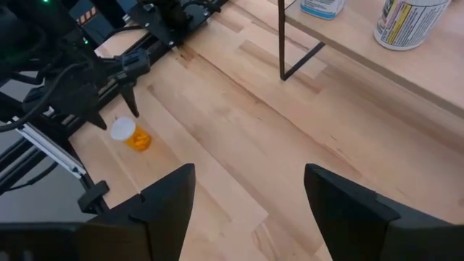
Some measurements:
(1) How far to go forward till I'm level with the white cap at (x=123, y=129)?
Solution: Around 28 cm forward.
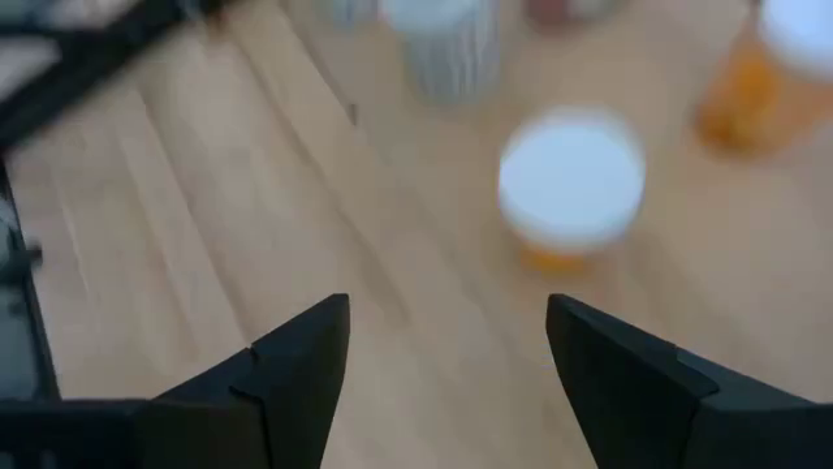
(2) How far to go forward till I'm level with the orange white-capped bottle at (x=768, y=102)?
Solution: Around 7 cm forward.
